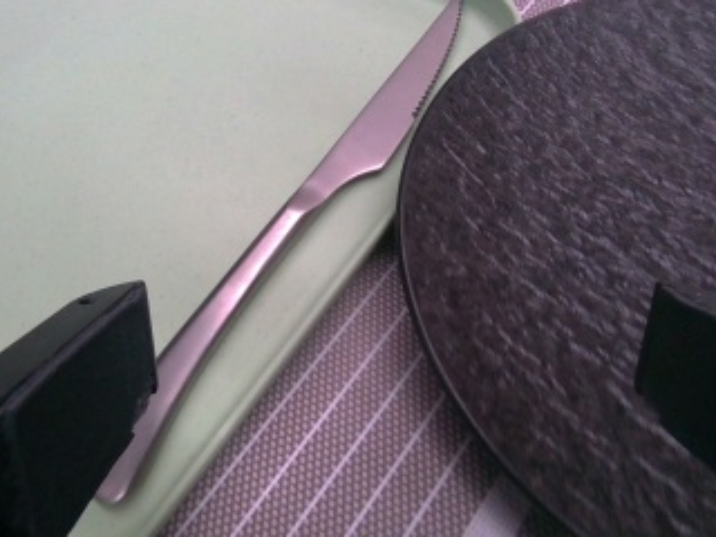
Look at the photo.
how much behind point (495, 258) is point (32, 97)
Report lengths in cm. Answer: approximately 6.1 cm
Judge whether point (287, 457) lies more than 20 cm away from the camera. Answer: no
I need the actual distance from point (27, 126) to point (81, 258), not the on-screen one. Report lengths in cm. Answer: approximately 7.5 cm
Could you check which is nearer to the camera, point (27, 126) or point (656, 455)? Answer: point (656, 455)
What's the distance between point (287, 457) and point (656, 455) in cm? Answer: approximately 10.0 cm
